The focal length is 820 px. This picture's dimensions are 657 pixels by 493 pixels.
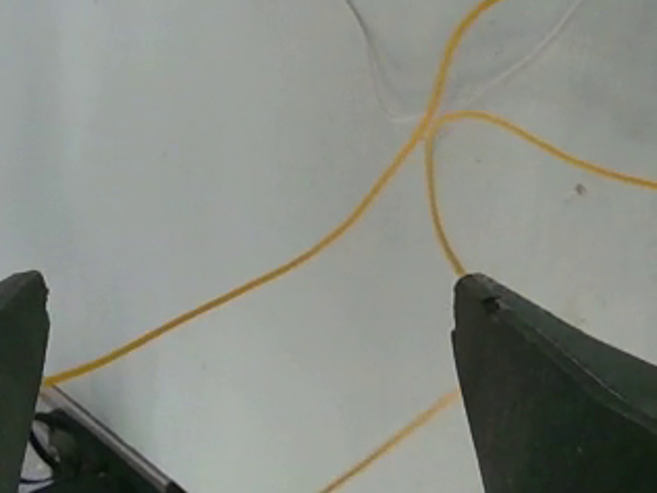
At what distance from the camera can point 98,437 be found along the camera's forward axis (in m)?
0.590

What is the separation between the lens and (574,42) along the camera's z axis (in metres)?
0.277

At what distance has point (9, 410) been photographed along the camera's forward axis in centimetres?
12.4

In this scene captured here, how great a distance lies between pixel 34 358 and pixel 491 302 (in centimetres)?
7.8

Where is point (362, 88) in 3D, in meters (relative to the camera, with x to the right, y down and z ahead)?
(0.013, -0.069, 0.349)

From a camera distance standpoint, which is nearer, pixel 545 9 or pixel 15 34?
pixel 545 9

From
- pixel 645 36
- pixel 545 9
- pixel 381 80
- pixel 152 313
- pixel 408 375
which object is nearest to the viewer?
pixel 645 36

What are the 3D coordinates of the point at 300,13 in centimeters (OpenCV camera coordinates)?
(-1.4, -10.8, 36.7)

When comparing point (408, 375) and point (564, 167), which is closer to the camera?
point (564, 167)

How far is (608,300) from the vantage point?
0.289 metres

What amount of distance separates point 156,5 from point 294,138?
13.3 centimetres

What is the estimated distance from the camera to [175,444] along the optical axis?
0.523 m

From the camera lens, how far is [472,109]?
31.2 centimetres

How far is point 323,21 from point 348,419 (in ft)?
0.615

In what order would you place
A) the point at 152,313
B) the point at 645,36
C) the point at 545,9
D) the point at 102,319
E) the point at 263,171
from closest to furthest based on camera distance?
the point at 645,36, the point at 545,9, the point at 263,171, the point at 152,313, the point at 102,319

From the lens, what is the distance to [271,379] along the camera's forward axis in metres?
0.437

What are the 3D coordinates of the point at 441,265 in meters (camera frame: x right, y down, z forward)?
(0.044, 0.007, 0.338)

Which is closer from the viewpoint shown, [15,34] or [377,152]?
[377,152]

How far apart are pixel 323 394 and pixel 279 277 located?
0.062 meters

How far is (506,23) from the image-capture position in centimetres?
29.4

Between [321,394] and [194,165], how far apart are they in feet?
0.473

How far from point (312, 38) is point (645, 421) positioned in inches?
11.98

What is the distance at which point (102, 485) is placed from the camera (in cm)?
56.4
